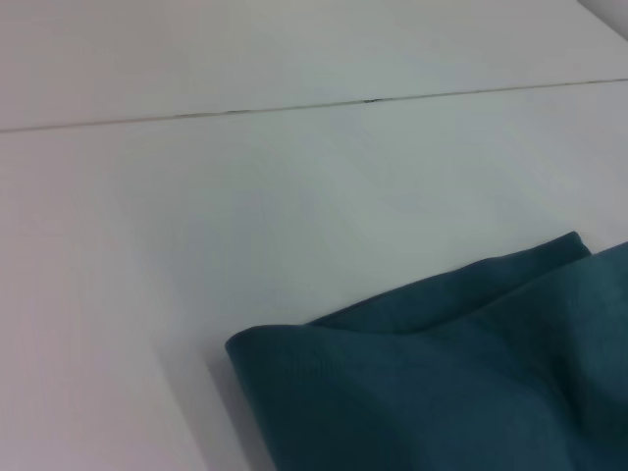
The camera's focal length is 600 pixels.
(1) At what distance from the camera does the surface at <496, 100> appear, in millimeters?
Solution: 476 mm
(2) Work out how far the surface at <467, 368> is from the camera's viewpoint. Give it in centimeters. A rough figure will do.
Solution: 26 cm
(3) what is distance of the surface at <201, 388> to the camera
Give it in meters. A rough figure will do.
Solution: 0.22 m
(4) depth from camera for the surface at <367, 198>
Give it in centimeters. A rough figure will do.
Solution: 33 cm
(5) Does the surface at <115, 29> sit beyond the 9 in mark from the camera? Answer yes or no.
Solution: yes
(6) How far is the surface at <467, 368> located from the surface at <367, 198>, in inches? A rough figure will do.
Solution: 4 in
